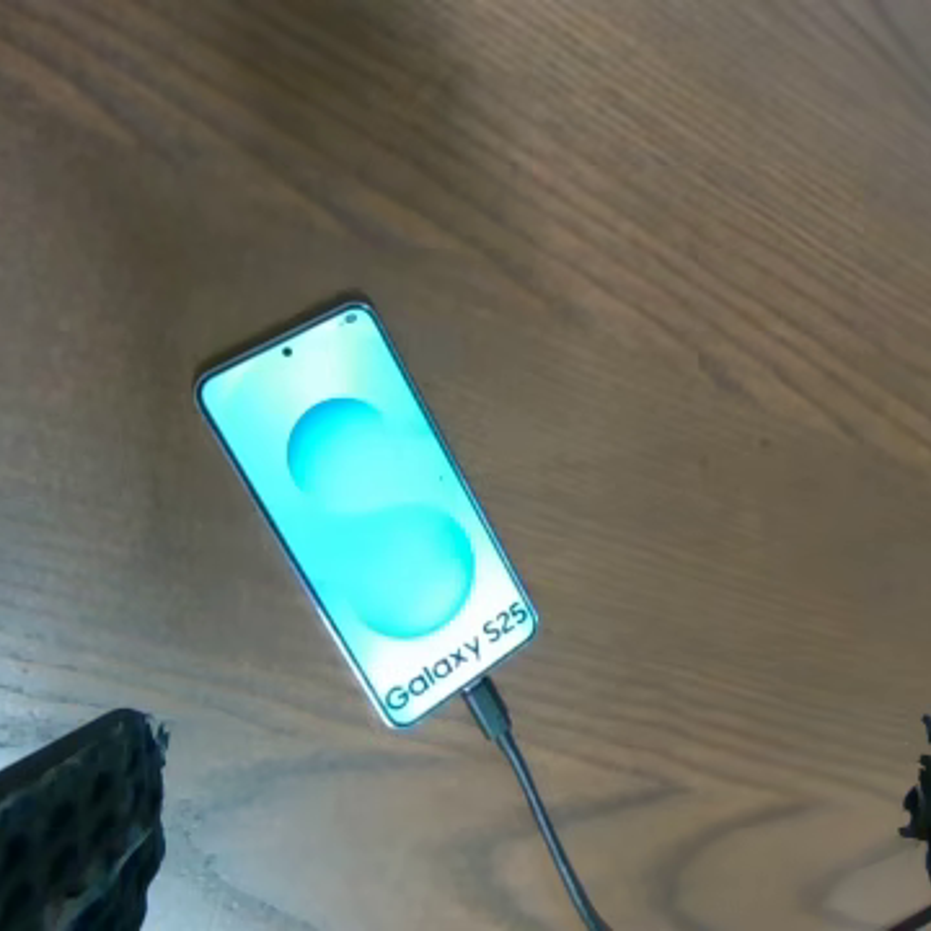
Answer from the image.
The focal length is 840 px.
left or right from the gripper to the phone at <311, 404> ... left
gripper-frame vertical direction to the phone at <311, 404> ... down
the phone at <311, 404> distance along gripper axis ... 20.2 cm
